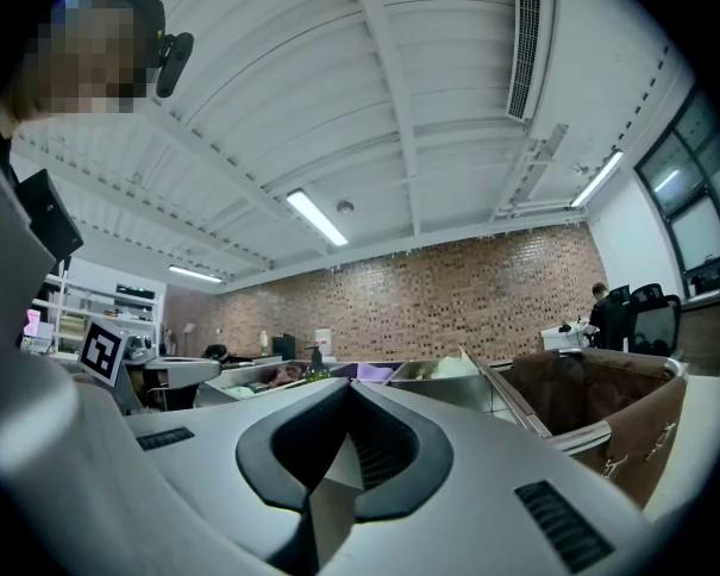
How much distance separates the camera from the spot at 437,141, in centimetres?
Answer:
Depth: 205.6 centimetres.
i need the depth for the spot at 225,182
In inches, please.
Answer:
Approximately 76.4 inches.
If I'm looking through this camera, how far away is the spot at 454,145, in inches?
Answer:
It's 83.5 inches away.
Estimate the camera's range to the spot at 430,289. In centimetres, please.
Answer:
It's roughly 379.6 centimetres from the lens.
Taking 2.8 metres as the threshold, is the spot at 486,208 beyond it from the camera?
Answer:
Yes
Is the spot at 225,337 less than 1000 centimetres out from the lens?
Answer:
Yes
